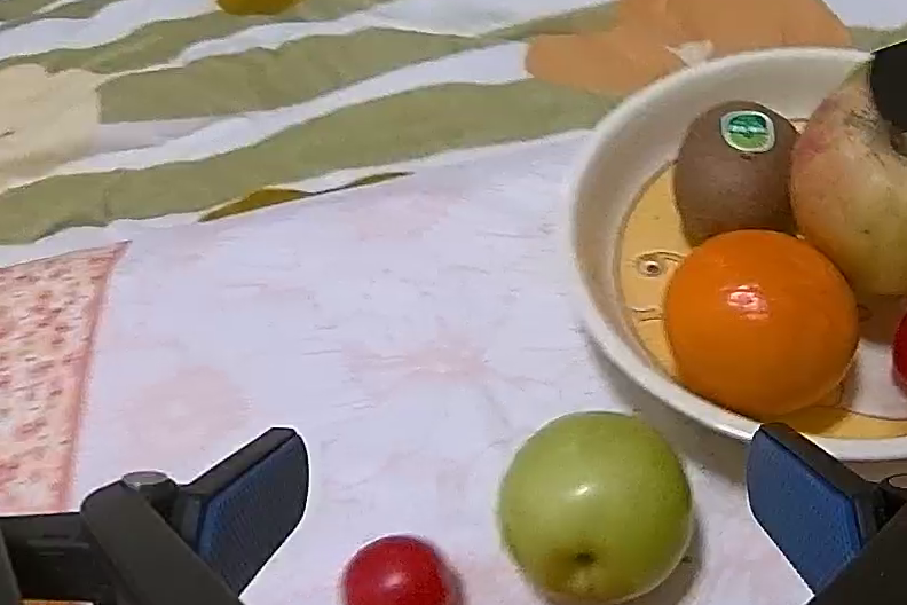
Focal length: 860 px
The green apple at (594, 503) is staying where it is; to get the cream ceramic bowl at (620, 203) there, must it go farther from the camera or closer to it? Closer
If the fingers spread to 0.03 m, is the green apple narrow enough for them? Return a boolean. False
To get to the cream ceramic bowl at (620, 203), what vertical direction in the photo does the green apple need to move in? Up
